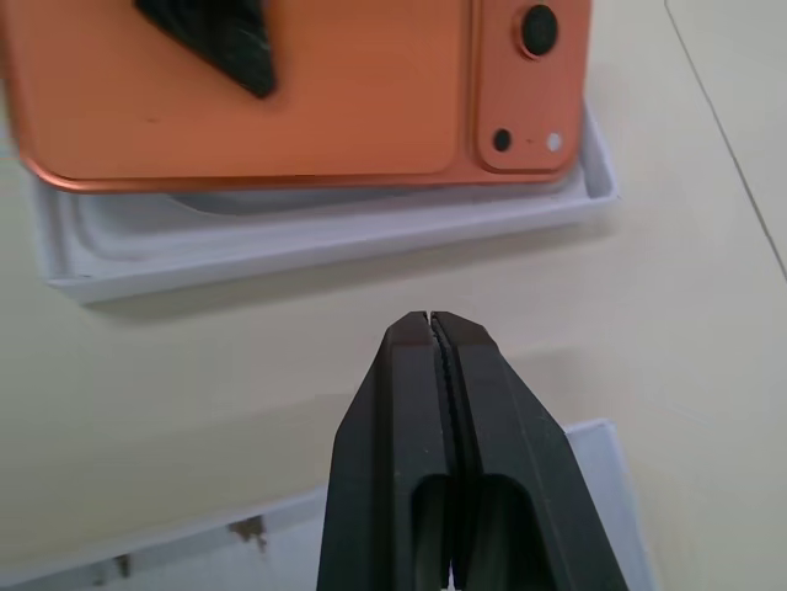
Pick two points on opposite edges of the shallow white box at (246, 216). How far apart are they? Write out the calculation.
Physical size ≈ 20.0 cm
Opposite edges: (38, 243), (611, 170)
Size in the image = √((611 − 38)² + (243 − 170)²) = 578 px
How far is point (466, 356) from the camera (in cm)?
7.4
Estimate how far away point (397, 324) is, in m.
0.085
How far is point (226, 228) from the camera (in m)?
0.158
